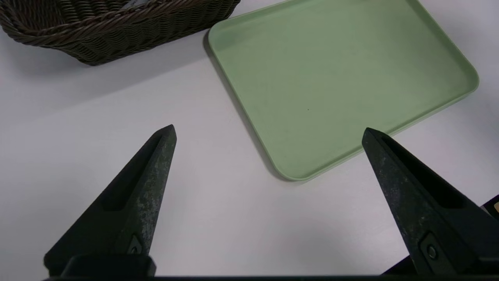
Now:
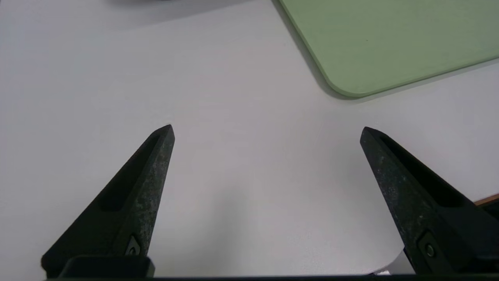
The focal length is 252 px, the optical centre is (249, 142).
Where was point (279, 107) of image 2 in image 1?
[228, 197]
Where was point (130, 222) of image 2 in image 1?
on the gripper
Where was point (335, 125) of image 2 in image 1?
[280, 208]
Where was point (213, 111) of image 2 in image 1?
[164, 210]
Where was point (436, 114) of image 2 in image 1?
[361, 184]
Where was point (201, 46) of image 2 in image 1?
[141, 129]
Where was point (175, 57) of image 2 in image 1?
[114, 146]
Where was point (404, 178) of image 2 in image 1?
on the gripper
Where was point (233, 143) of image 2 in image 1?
[189, 243]
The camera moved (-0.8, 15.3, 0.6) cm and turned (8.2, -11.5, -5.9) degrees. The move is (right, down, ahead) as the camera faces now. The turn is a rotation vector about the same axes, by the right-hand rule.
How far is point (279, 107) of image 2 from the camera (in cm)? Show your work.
Match in image 1: (228, 197)
Lens distortion: small
Without the rotation = (228, 197) rotated by (-8.2, 11.5, 5.9) degrees = (271, 236)
Parallax in y = 236 − 107 = 129 px
Pixels from centre = 236 − 142 = 94 px
Depth = (focal length × move down − pixels from centre × move ahead) / parallax = (252 × 15.3 − 94 × 0.6) / 129 = (3855.6 − 56.4) / 129 = 3799.2 / 129 = 29.5 cm
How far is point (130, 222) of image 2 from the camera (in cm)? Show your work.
Match in image 1: it moves with the camera, so can't triangulate
Depth ≈ 7.3 cm
